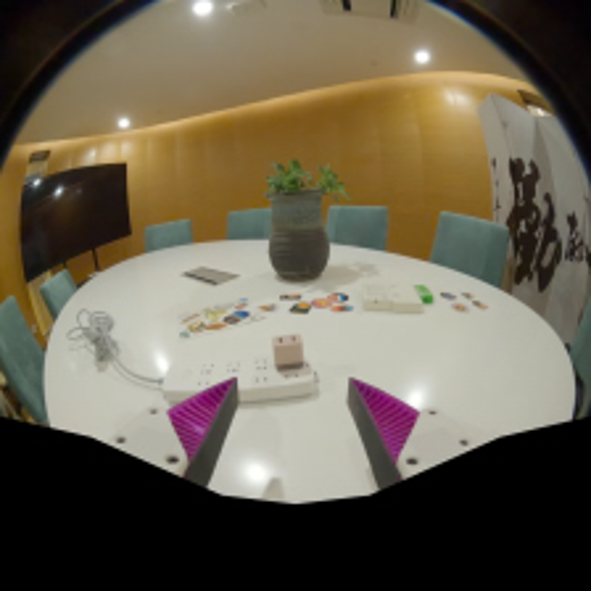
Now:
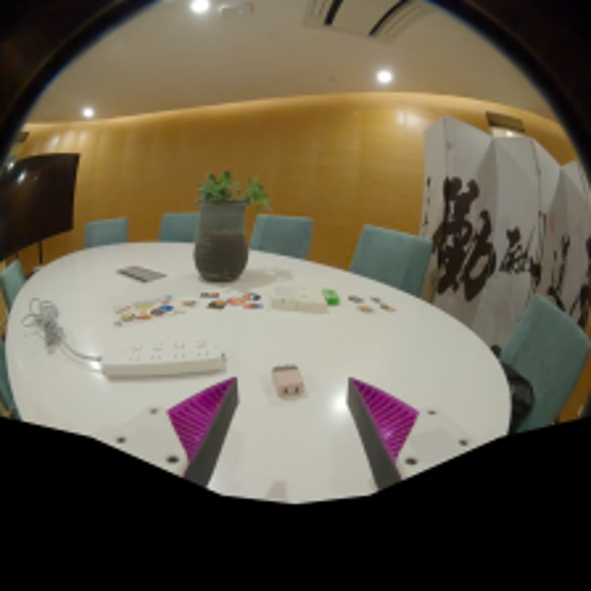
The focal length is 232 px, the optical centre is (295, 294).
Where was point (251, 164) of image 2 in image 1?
[313, 156]
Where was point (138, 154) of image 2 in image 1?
[191, 156]
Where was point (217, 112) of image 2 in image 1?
[266, 107]
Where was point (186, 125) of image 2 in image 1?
[236, 124]
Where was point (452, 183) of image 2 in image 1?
[516, 164]
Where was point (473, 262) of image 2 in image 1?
[544, 249]
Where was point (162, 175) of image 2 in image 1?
[221, 175]
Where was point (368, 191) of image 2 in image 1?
[435, 175]
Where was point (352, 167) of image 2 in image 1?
[415, 151]
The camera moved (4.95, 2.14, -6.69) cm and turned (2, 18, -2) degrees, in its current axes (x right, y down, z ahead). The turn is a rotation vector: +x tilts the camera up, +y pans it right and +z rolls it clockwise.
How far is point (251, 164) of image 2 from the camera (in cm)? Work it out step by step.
In image 1: (313, 156)
Lens distortion: too large to triangulate
Depth: about 267.6 cm
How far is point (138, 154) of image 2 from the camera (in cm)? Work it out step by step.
In image 1: (191, 156)
Lens distortion: too large to triangulate
Depth: about 221.7 cm
